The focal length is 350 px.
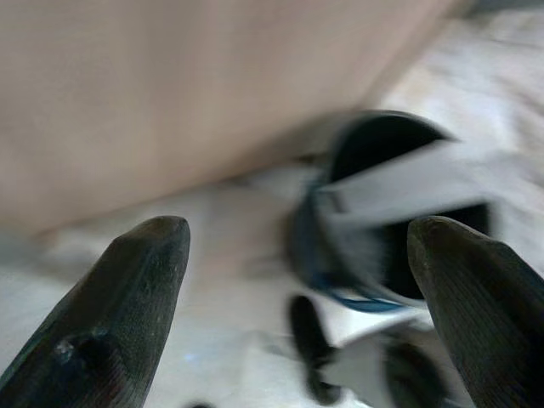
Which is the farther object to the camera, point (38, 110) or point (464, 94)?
point (464, 94)

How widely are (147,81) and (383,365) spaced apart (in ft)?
1.168

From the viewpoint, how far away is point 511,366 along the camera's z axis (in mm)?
62

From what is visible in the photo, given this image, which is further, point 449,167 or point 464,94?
point 464,94

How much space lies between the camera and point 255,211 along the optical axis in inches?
31.35

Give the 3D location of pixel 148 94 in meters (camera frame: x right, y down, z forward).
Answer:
(-0.119, -0.101, 0.327)

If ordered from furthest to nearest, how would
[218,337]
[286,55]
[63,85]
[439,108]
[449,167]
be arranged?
[439,108] → [218,337] → [449,167] → [286,55] → [63,85]

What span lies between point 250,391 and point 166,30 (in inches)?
22.54

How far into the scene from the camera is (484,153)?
91.2 cm

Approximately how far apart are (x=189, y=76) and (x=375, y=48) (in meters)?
0.232

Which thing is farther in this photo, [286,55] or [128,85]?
[286,55]

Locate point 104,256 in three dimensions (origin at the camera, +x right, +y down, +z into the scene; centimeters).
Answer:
(-3.5, 1.1, 7.1)

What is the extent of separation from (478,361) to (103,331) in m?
0.072

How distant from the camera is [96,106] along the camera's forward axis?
31.3cm

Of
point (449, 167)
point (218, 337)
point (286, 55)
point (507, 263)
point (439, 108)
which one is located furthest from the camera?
point (439, 108)

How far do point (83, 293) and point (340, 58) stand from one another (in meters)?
0.407

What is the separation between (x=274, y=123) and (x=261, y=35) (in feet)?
0.631

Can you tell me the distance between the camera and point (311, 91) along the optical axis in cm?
45.5

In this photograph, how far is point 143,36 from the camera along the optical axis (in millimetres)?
262

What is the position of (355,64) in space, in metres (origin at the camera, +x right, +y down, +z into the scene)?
(0.102, -0.173, 0.434)

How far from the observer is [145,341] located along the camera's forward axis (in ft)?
0.233

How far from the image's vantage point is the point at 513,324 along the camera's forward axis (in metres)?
0.061

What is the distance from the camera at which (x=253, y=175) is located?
829 millimetres
